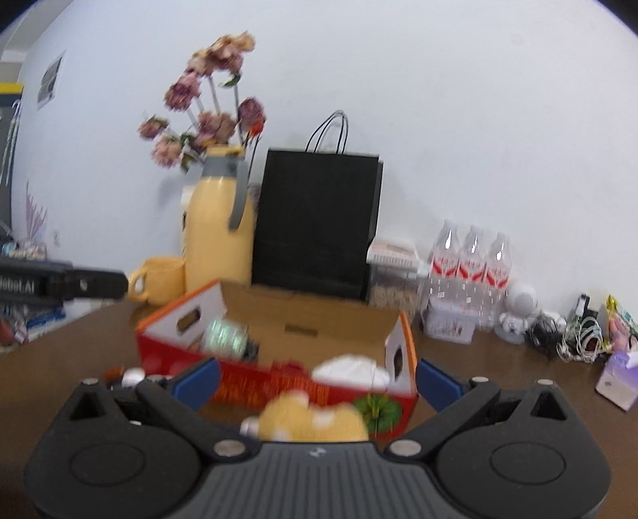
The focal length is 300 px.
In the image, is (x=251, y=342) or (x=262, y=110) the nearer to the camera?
(x=251, y=342)

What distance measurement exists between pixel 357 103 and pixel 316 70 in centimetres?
14.8

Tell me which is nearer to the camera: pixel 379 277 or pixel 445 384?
pixel 445 384

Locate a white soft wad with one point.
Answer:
[350, 371]

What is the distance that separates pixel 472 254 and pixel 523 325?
0.22 metres

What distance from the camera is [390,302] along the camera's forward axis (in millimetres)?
580

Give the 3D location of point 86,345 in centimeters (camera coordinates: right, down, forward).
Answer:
(-37.2, 12.5, 35.6)

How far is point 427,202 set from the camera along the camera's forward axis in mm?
651

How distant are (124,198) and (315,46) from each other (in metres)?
0.84

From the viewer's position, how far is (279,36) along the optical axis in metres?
0.67

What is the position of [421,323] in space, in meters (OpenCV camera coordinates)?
(0.221, 0.135, 0.611)

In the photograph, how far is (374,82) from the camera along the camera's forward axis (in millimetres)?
631

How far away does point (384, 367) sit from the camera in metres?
0.43

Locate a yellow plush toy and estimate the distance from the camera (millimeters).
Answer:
[314, 418], 238 millimeters

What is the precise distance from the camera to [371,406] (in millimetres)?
266

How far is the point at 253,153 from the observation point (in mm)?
739

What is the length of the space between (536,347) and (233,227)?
69.8 centimetres

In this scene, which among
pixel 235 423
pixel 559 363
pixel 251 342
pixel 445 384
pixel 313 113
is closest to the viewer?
pixel 445 384

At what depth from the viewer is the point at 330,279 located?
0.63 m
